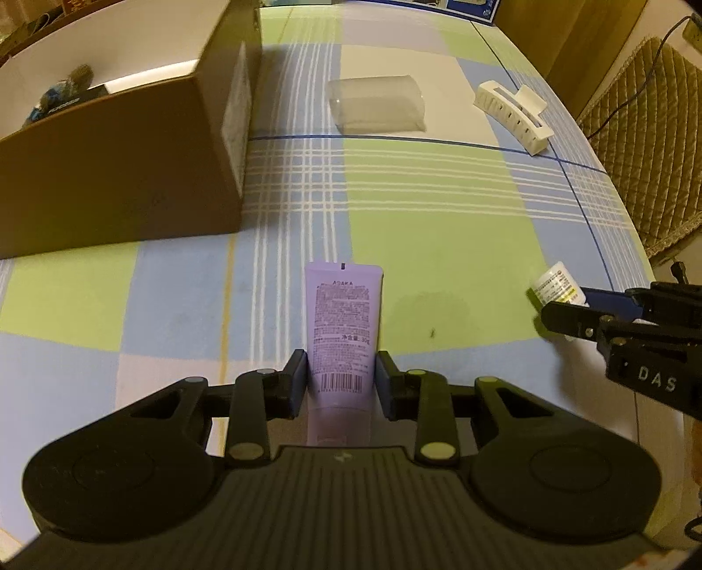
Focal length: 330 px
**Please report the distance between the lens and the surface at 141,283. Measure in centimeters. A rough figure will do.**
Close to 18 cm.

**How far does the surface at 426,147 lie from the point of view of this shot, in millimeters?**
About 249 mm.

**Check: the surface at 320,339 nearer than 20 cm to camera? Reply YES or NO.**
YES

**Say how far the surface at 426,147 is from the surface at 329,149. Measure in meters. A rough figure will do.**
0.08 m or so.

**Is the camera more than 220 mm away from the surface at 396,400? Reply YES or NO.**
NO

